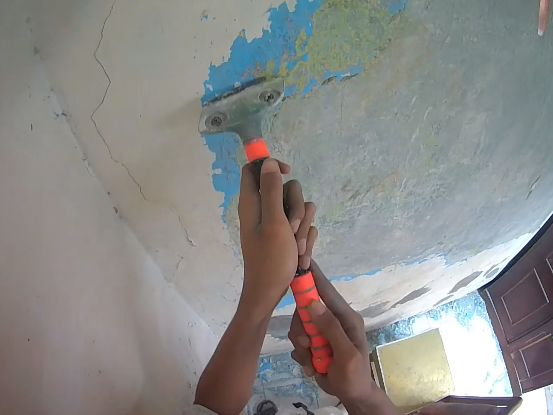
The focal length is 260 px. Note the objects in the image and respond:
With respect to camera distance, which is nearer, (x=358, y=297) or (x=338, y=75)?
(x=338, y=75)

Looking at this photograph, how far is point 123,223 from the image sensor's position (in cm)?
38.6

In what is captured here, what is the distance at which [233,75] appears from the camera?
260 mm

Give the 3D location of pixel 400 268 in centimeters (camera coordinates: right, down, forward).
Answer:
(39.0, 18.4, 74.1)

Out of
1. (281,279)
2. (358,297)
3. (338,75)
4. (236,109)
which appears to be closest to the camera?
(281,279)

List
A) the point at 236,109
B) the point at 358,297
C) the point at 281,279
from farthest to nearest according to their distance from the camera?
the point at 358,297
the point at 236,109
the point at 281,279

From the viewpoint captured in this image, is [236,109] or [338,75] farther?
[338,75]

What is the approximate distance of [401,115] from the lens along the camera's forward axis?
13.08 inches

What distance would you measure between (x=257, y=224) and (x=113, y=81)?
0.226 meters

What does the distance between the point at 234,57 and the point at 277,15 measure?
2.54 inches

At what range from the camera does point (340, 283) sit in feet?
2.396

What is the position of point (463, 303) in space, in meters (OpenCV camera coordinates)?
(1.469, 0.713, 1.556)

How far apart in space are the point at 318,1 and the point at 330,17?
2.3cm

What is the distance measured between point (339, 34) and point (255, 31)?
9.1cm

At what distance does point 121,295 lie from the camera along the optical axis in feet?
1.120

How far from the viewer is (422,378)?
939 mm

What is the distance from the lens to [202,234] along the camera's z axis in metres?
0.450

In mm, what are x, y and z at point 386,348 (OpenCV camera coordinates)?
(546, 676, 1063)

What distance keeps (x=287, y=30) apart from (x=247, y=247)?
226 millimetres

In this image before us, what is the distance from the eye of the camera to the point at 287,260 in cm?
22.2

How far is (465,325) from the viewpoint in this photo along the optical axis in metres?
1.470

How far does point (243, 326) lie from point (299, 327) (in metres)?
0.057
